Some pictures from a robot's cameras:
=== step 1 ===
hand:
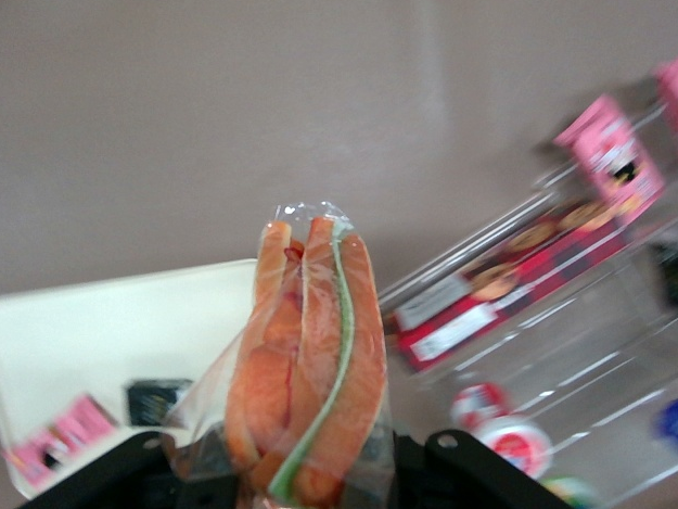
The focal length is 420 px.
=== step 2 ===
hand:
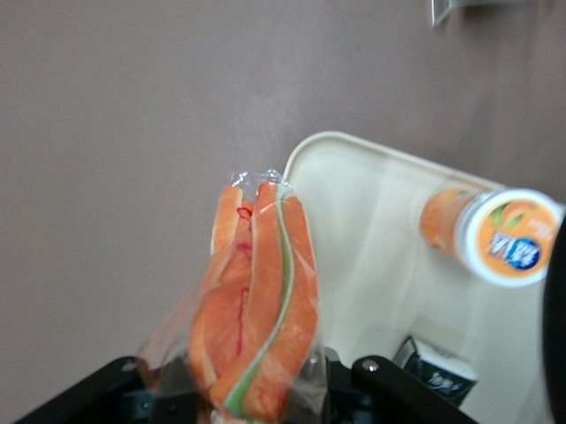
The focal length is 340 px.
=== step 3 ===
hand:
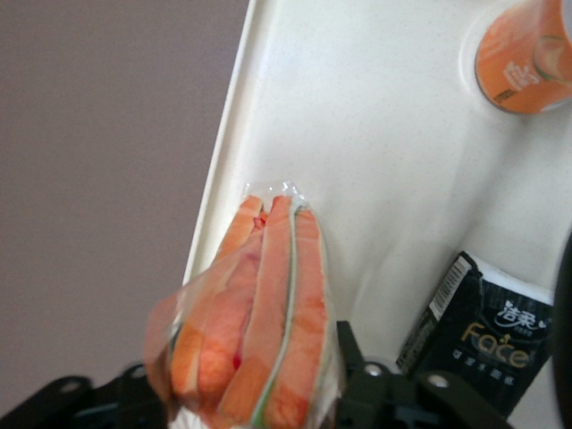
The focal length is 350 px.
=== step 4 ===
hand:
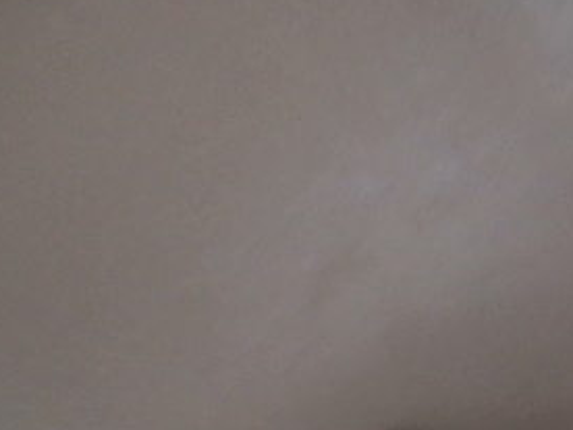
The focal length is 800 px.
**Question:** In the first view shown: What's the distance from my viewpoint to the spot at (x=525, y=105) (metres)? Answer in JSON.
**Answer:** {"value_m": 0.459}

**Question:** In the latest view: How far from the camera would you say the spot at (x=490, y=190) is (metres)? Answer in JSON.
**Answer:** {"value_m": 0.441}

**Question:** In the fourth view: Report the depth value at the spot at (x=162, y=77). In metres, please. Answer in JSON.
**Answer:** {"value_m": 0.477}

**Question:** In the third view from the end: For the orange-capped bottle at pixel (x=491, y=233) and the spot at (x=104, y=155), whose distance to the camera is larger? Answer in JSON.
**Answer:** {"value": "spot at (x=104, y=155)"}

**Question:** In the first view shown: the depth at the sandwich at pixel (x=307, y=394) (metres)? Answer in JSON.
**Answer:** {"value_m": 0.103}

